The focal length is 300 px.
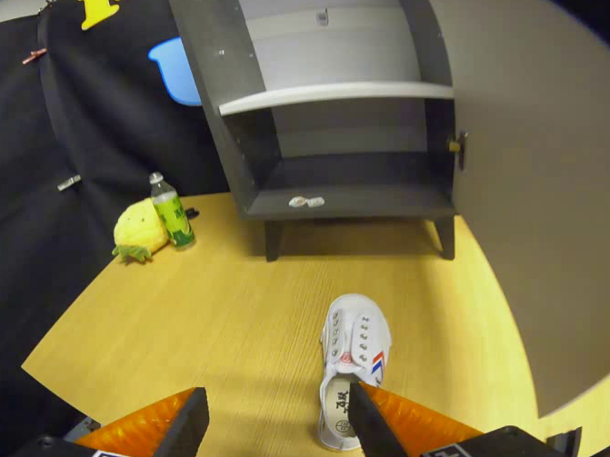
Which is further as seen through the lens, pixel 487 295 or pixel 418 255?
pixel 418 255

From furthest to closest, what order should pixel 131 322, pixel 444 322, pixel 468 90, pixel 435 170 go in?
pixel 435 170 → pixel 131 322 → pixel 444 322 → pixel 468 90

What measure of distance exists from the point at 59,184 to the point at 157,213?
1.649ft

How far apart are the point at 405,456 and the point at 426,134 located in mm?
672

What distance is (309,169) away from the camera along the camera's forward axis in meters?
0.621

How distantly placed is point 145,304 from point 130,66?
0.751 meters

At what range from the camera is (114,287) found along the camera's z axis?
0.558m

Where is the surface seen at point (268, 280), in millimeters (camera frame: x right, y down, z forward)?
(-62, 102, 505)

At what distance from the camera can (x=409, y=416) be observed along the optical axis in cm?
9.2

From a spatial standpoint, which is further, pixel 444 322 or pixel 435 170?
pixel 435 170

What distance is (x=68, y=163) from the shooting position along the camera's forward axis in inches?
28.73

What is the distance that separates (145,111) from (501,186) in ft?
2.807

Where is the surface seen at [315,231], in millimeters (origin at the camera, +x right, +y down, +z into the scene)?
(21, 6, 611)

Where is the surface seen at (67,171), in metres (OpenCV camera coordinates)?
(-0.753, -0.252, 0.729)

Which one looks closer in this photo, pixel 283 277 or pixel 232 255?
pixel 283 277

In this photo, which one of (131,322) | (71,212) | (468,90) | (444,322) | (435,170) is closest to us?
(468,90)

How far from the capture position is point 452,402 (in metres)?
0.263

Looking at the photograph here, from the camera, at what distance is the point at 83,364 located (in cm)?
36.8

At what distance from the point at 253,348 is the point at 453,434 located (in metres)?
0.355

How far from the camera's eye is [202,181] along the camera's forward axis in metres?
0.841

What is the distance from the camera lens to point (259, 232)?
0.644 metres

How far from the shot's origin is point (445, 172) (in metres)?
0.476

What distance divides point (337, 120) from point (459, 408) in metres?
0.650
